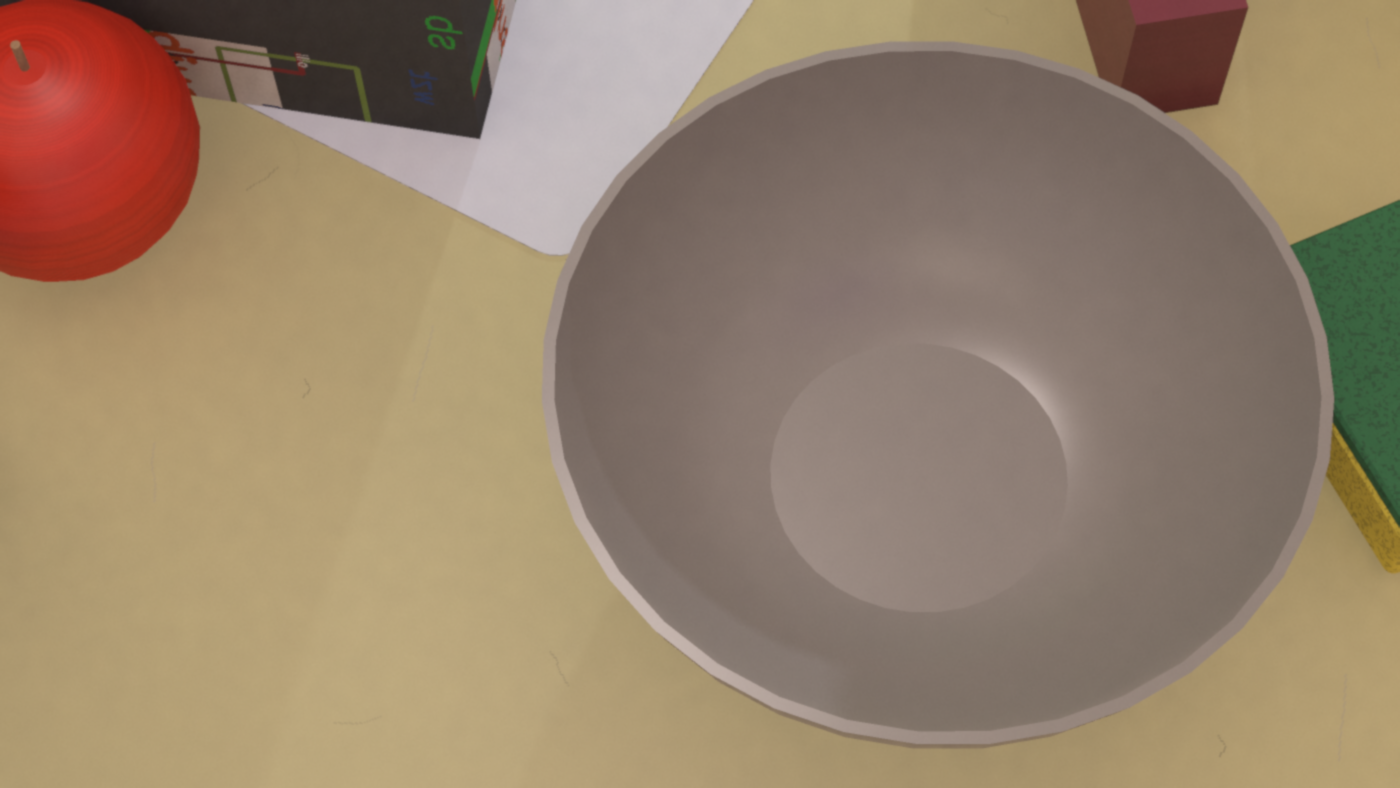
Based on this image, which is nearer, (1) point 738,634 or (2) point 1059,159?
(1) point 738,634

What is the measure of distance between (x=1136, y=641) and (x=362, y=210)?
0.246 meters

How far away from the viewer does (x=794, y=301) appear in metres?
0.695

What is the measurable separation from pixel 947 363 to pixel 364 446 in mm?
157

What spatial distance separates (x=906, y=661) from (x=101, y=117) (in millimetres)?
247

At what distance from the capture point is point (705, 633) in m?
0.629

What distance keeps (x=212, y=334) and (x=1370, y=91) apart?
1.091 ft

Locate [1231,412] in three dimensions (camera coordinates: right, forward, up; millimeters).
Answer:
(135, 657, -5)

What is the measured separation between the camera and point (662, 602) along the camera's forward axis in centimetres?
62.5

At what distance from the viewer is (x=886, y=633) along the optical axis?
65.7 centimetres

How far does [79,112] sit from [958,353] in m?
0.238

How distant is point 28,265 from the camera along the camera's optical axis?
67.5 cm

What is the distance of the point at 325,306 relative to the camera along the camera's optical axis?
2.321 feet

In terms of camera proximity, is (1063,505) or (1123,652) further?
(1063,505)

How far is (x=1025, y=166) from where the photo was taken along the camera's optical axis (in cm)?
68.5

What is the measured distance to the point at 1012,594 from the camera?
0.663 m

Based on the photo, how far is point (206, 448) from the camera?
68.8 cm

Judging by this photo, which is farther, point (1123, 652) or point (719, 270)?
point (719, 270)

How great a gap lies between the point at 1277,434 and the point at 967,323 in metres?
0.096

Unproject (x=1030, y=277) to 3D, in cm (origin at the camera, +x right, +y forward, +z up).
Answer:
(8.9, 69.4, 3.1)

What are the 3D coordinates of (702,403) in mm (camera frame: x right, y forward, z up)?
(1, 680, -2)
